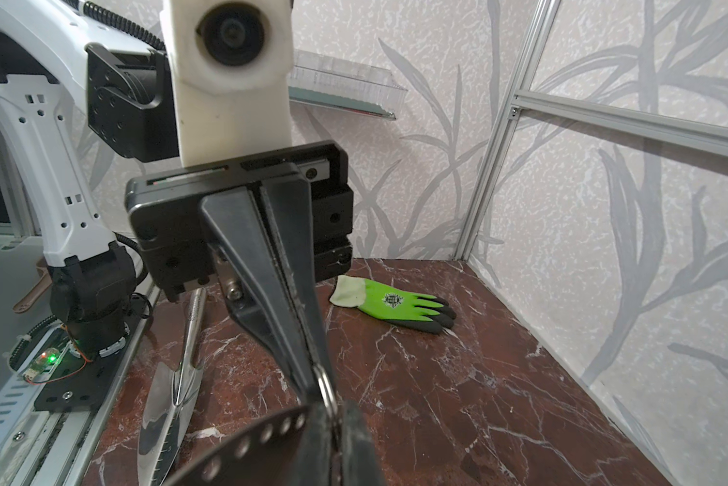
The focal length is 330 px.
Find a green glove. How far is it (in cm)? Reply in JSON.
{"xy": [422, 312], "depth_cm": 62.1}
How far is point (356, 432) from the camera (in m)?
0.076
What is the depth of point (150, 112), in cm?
20.9
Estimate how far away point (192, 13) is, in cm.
9.3
